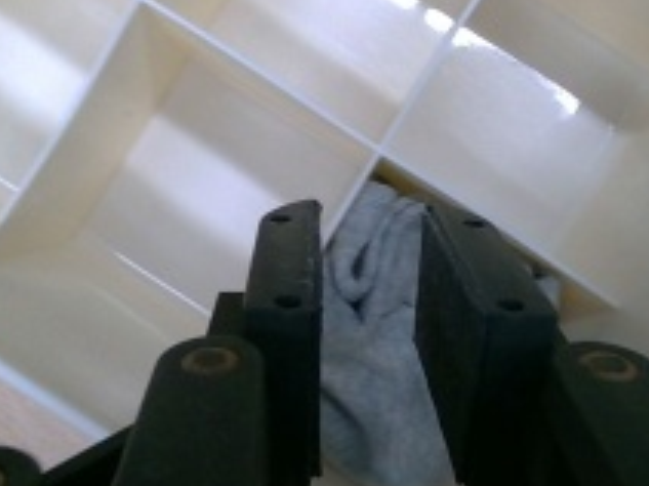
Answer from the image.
Looking at the spot at pixel (115, 133) and the spot at pixel (647, 247), the camera sits closer to the spot at pixel (647, 247).
In this photo, of the spot at pixel (4, 16) and the spot at pixel (170, 389), the more distant one is the spot at pixel (4, 16).
From the look of it, the spot at pixel (13, 401) is 18.7 cm from the camera.
Measured from the camera, the spot at pixel (629, 432) is 6.2 cm away.
The range from the camera to the spot at pixel (238, 349) is 7.2 cm.
